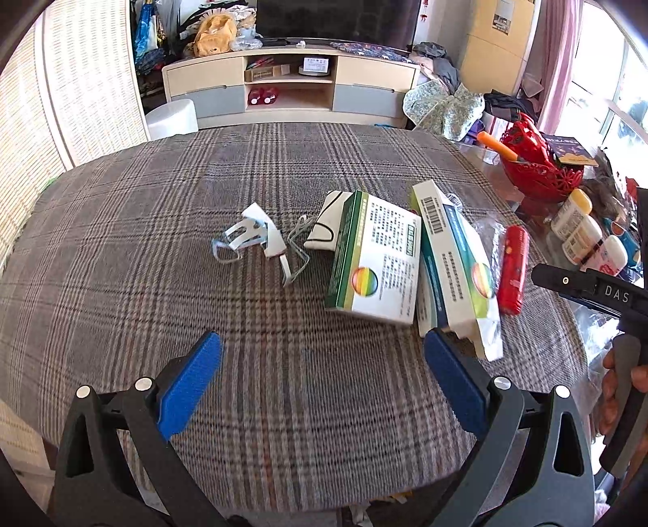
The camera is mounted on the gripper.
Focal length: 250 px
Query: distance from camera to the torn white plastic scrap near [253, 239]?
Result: Approx. 23.1cm
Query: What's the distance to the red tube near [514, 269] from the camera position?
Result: Approx. 19.9cm
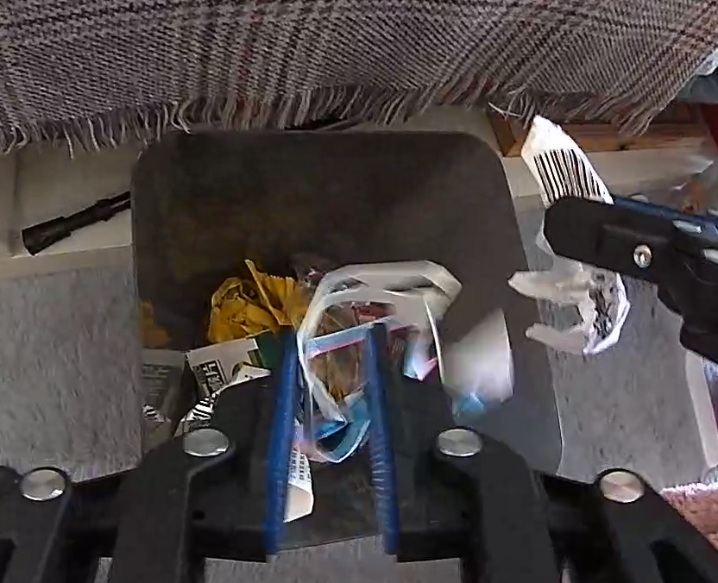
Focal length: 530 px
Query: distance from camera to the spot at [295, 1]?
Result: Approx. 16.4cm
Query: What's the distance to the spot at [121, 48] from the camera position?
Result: Approx. 16.2cm
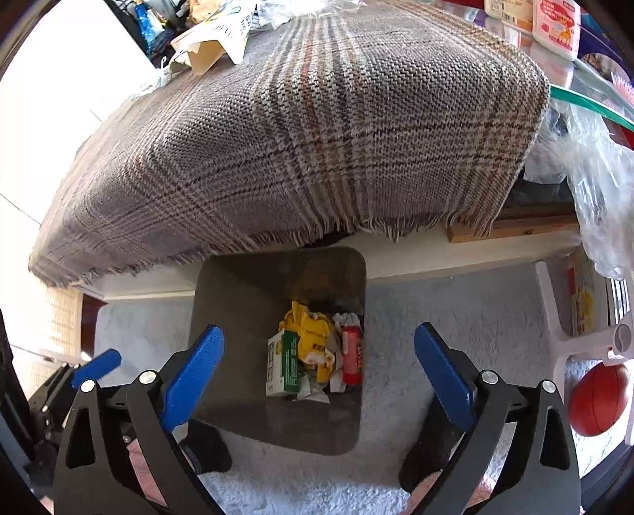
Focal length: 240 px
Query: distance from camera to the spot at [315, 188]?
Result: Approx. 16.7cm
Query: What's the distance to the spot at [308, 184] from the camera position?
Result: Approx. 16.1cm
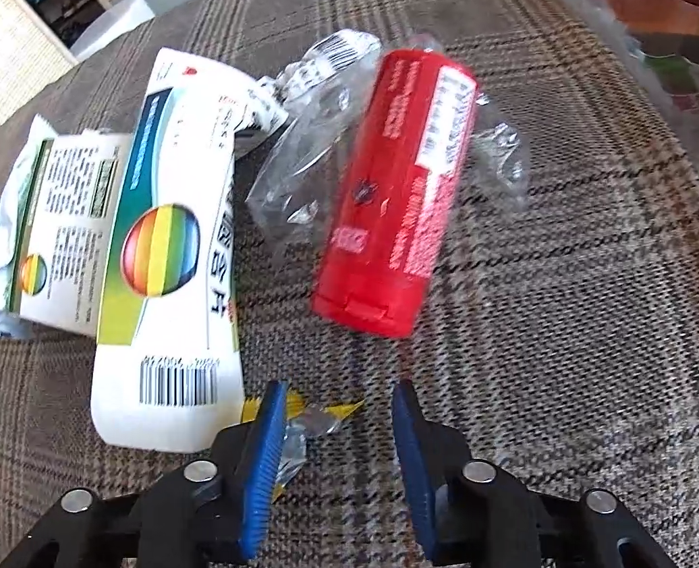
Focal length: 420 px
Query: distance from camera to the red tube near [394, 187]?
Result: Approx. 12.0cm
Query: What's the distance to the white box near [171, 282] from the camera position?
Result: Approx. 12.2cm
